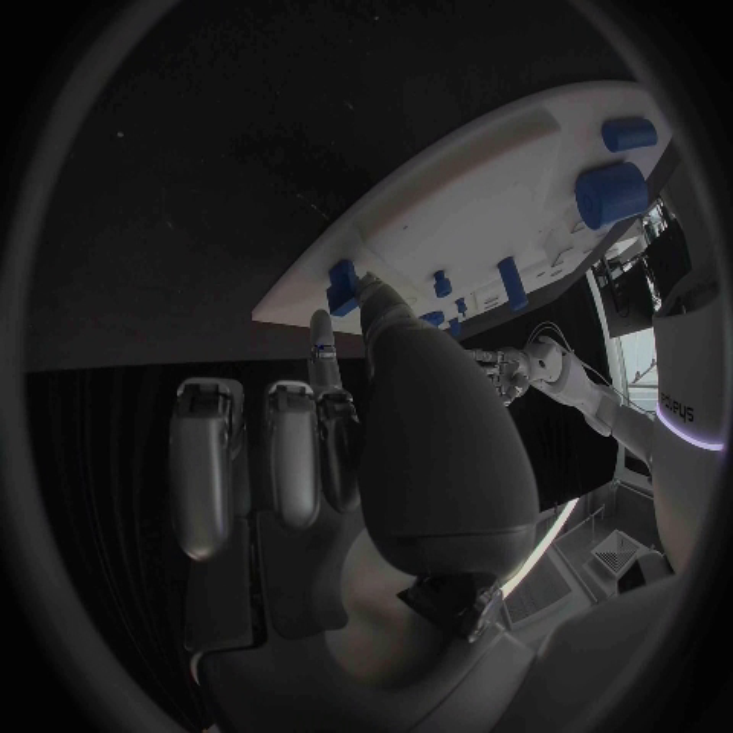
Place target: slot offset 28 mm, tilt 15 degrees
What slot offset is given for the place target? 28 mm
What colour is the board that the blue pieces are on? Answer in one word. White
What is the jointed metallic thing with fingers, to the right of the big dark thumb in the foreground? A robot hand
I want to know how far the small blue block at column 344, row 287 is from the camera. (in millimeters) About 127 millimetres from the camera.
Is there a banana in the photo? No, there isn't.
